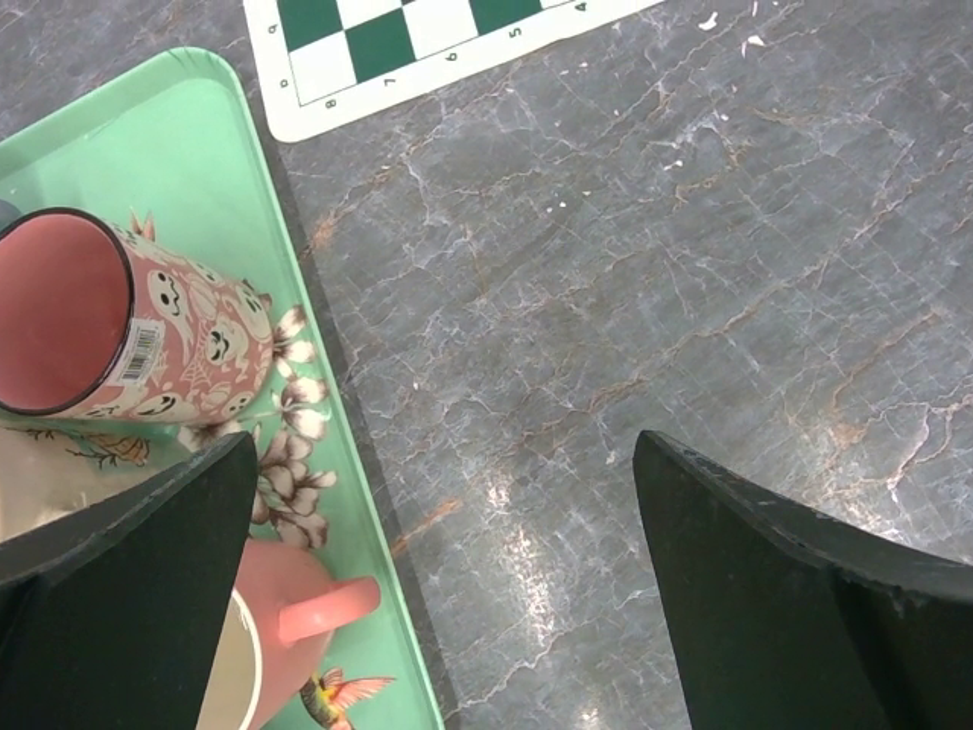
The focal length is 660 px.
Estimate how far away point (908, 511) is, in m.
0.29
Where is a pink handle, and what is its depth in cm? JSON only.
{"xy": [315, 609], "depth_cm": 25.0}
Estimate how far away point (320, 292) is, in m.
0.37
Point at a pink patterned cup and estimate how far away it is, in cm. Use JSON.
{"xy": [102, 327], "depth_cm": 30.9}
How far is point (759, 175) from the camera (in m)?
0.32
